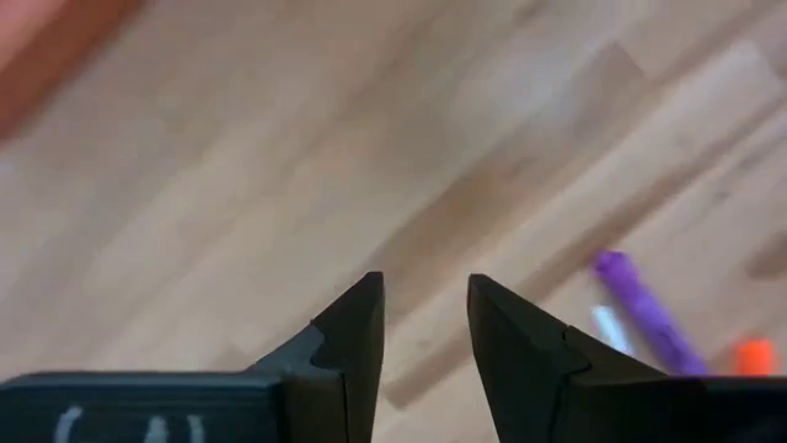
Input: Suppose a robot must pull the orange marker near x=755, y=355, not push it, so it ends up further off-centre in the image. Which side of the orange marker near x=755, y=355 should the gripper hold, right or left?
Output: right
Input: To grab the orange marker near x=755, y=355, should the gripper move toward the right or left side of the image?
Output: right
